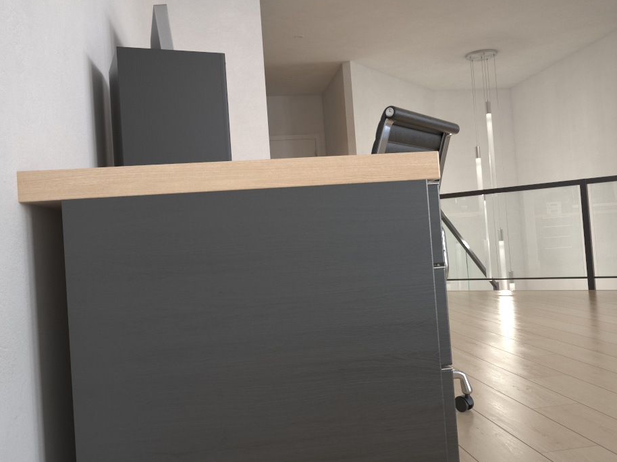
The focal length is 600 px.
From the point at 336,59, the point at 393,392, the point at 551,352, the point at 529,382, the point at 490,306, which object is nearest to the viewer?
the point at 393,392

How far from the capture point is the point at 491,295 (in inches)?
217

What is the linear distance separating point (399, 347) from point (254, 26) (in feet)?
11.2

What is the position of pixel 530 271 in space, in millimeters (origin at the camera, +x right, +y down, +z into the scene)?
(2112, 386, 5690)

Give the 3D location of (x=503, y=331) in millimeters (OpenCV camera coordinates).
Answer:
(1162, 600, 3571)

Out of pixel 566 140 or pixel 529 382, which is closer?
pixel 529 382

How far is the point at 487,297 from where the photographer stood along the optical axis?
5317mm

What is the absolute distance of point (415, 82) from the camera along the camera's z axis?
8274 millimetres

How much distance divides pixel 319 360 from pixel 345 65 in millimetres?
6586

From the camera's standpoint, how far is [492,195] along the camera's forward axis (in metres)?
5.89

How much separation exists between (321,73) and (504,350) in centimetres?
522

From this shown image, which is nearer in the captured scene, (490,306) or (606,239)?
(490,306)

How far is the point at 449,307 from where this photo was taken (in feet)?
15.9

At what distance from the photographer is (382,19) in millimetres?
5758

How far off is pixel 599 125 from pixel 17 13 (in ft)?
23.8

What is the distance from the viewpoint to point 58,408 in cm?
93

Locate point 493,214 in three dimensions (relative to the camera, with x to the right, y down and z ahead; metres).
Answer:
(1.82, -0.16, 5.89)

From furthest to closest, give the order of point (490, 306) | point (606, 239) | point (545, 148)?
1. point (545, 148)
2. point (606, 239)
3. point (490, 306)

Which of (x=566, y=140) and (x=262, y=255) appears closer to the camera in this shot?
(x=262, y=255)

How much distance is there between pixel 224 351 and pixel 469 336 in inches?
113

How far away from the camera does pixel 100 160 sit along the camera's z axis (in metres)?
1.38

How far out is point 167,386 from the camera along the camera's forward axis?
32.7 inches

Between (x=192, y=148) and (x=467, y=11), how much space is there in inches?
199
